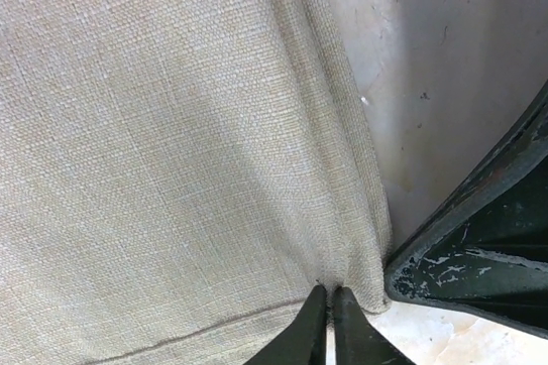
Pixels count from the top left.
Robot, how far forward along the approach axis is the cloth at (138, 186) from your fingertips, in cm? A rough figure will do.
2 cm from the fingertips.

